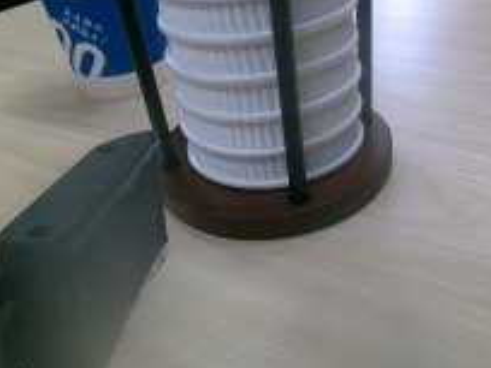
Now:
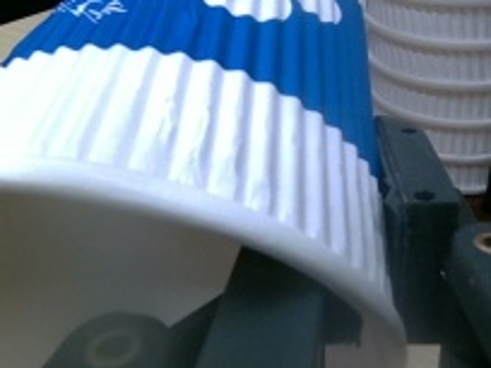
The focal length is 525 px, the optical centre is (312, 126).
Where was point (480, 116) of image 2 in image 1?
[270, 109]
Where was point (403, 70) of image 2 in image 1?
[193, 70]
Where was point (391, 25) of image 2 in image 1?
[175, 26]
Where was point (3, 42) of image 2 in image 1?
out of view
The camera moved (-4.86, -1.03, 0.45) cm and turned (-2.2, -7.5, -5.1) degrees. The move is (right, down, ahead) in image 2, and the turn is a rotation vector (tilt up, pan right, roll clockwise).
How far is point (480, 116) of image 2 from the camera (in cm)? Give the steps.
In image 1: (270, 109)
Lens distortion: small
With the camera's turn undone = (270, 109) rotated by (2.2, 7.5, 5.1) degrees = (341, 88)
Shift in x = 341 - 480 = -139 px
Pixels from centre = 341 - 312 = 29 px
Depth = (focal length * move right - pixels from centre * move ahead) / shift = (525 * (-4.86) - 29 * 0.45) / (-139) = (-2551.5 - 13.05) / (-139) = -2564.55 / (-139) = 18.5 cm
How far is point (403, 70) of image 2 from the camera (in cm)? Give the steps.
In image 1: (193, 70)
Lens distortion: small
With the camera's turn undone = (193, 70) rotated by (2.2, 7.5, 5.1) degrees = (269, 44)
Shift in x = 269 - 403 = -134 px
Pixels from centre = 269 - 312 = -43 px
Depth = (focal length * move right - pixels from centre * move ahead) / shift = (525 * (-4.86) - (-43) * 0.45) / (-134) = (-2551.5 - (-19.35)) / (-134) = -2532.15 / (-134) = 18.9 cm
